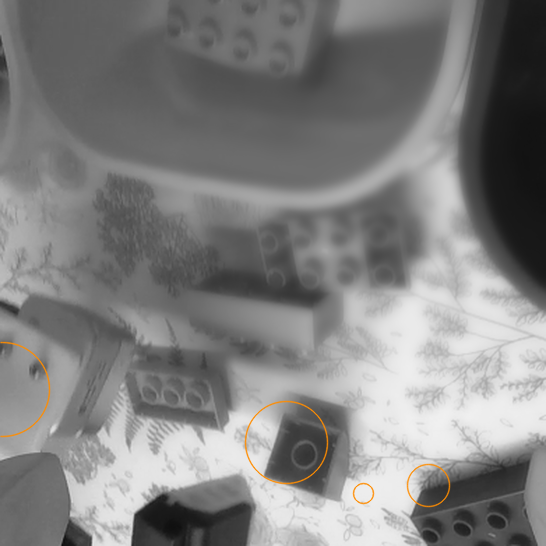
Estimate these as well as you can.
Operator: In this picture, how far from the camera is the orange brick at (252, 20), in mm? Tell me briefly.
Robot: Depth: 198 millimetres.
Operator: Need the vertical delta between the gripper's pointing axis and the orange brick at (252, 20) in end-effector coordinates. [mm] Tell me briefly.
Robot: The orange brick at (252, 20) is 70 millimetres up.
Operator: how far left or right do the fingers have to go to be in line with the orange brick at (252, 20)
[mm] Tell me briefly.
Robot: For the orange brick at (252, 20): 14 millimetres left.
